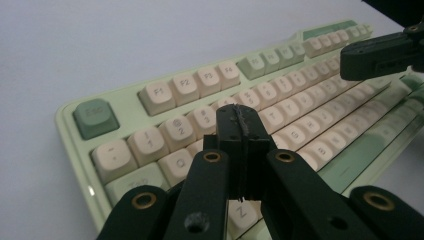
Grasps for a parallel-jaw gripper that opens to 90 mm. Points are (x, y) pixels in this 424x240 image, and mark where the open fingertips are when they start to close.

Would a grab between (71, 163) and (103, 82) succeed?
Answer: Yes

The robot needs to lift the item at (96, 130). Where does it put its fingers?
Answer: [[53, 130], [133, 109]]

